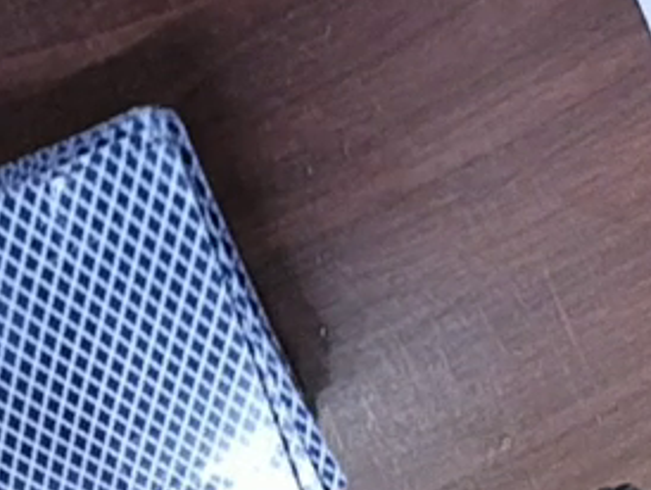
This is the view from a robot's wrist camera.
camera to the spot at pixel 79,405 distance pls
~15.2 cm

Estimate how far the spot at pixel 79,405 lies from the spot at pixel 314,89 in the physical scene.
~8.1 cm

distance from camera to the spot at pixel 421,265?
~18.1 cm

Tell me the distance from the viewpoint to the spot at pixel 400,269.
~18.1 cm

